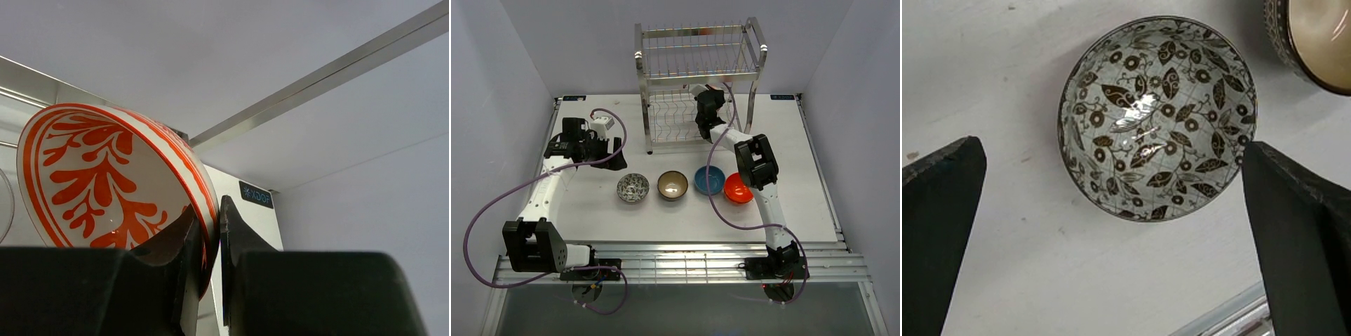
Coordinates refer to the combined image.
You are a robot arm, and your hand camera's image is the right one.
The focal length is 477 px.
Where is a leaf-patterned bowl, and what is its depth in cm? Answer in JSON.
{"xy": [1157, 117], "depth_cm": 31.2}
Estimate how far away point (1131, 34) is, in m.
0.261
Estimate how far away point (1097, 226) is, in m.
0.324
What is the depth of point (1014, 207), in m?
0.305
